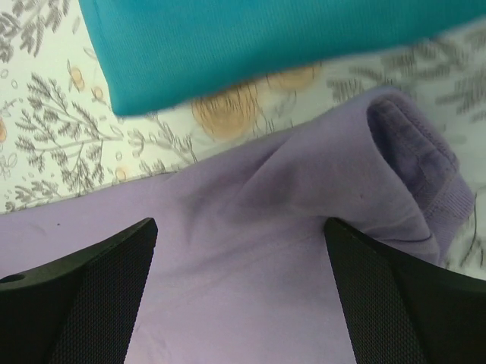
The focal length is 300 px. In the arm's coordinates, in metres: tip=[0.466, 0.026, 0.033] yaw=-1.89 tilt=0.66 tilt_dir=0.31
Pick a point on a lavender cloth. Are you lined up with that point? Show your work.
Lavender cloth: pixel (241, 292)
Going straight down, the gripper lands at: (250, 214)
Offset right in the picture ≈ -0.008 m
Offset up in the picture ≈ -0.059 m
Picture right, in the arm's axes = (cos(yaw), sin(yaw)) = (cos(-1.89), sin(-1.89)) = (-0.314, -0.949)
Picture up, in the arm's axes = (-sin(yaw), cos(yaw)) = (0.949, -0.314)
Move = offset right · picture right + offset up · picture up = -0.008 · (-0.314, -0.949) + (-0.059) · (0.949, -0.314) = (-0.053, 0.026) m
New position = tip + move = (0.466, 0.026) + (-0.053, 0.026) = (0.413, 0.052) m
Length of the move = √((-0.053)² + 0.026²) = 0.059 m
Lined up (within 0.02 m)? 0.059 ≥ 0.02, so no
